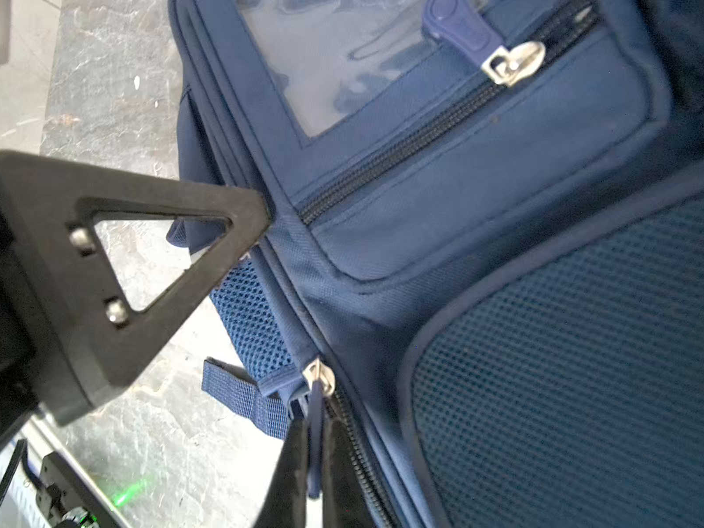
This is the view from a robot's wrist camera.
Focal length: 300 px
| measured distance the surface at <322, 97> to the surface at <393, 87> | 0.028 m |
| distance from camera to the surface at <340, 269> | 0.111 m |
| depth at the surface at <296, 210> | 0.115 m |
